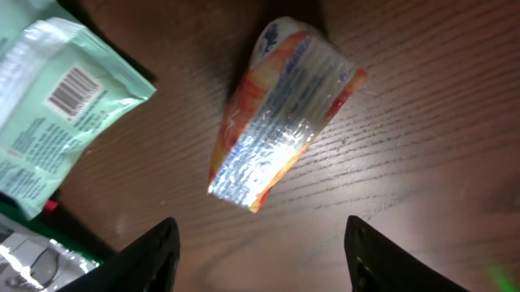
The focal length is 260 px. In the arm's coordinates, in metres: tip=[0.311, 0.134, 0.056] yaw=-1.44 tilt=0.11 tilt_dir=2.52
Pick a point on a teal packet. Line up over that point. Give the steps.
Teal packet: at (71, 85)
Where the gripper would land: (260, 206)
Error right in the picture ≈ -0.095 m
Error up in the picture ≈ 0.040 m
Picture right, in the arm's axes = (cos(yaw), sin(yaw)) = (cos(-1.44), sin(-1.44)) = (0.130, -0.991)
Picture up, in the arm's axes = (-sin(yaw), cos(yaw)) = (0.991, 0.130)
Move = error right × picture right + error up × picture up = -0.095 × (0.130, -0.991) + 0.040 × (0.991, 0.130) = (0.027, 0.099) m
Target = tip + move = (0.311, 0.134) + (0.027, 0.099) = (0.338, 0.233) m
Length of the move = √(0.027² + 0.099²) = 0.103 m
Lined up before moving (within 0.02 m)? 0.103 ≥ 0.02, so no
